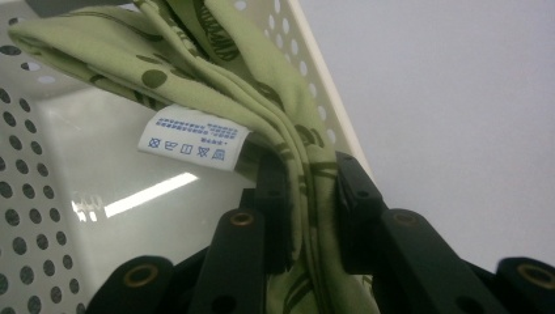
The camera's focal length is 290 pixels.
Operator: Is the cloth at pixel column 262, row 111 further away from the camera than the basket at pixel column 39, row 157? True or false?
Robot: false
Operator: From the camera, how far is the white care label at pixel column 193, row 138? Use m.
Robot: 0.082
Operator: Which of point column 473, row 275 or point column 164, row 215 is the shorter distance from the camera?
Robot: point column 473, row 275
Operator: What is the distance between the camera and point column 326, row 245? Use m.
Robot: 0.084
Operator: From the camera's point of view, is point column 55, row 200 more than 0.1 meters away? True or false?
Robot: true
